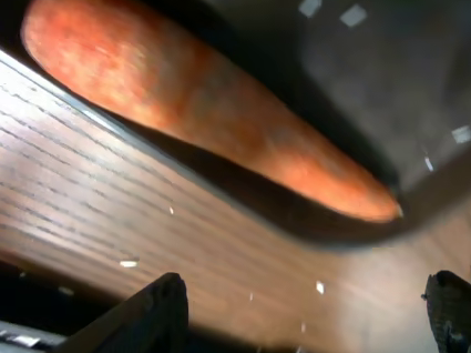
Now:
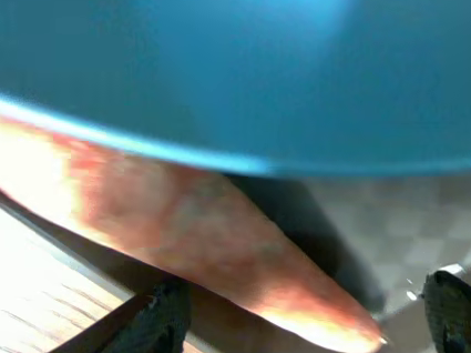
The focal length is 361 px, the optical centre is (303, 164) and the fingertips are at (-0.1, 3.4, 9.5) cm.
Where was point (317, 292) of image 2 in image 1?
[329, 167]
